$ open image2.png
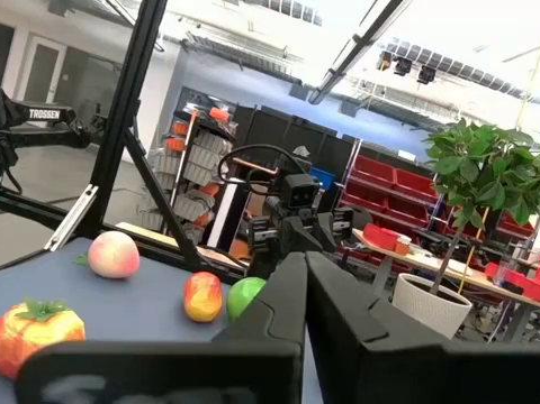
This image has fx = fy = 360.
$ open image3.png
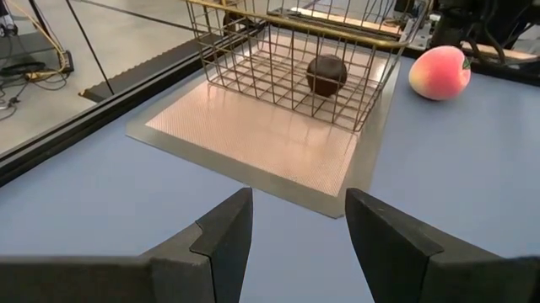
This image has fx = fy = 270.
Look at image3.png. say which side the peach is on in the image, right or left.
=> Right.
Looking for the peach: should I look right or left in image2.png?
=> Left.
